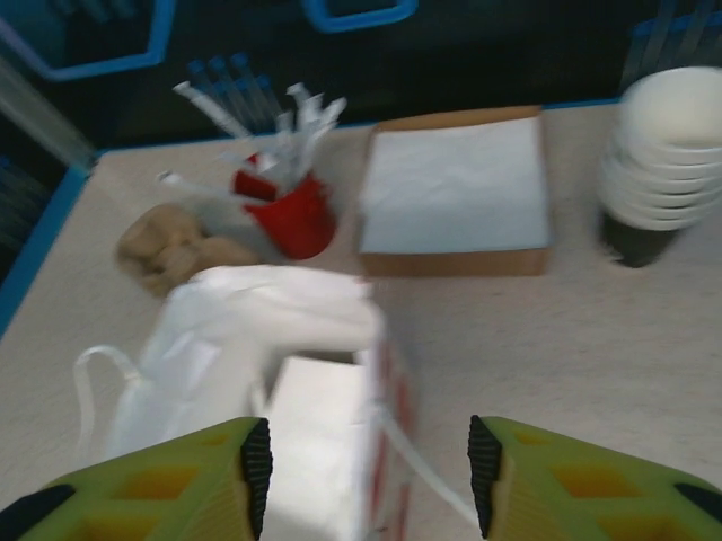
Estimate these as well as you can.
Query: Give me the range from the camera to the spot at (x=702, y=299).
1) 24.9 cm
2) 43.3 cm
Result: 2
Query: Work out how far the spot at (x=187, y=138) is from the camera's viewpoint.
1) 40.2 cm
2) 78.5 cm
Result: 2
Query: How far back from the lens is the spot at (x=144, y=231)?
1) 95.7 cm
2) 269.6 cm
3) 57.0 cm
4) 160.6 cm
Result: 3
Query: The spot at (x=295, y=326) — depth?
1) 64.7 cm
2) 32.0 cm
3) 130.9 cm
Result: 2
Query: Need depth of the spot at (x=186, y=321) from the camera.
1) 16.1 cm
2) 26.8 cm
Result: 2
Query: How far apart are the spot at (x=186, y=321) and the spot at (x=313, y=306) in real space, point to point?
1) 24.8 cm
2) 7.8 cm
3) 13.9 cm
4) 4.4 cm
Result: 2
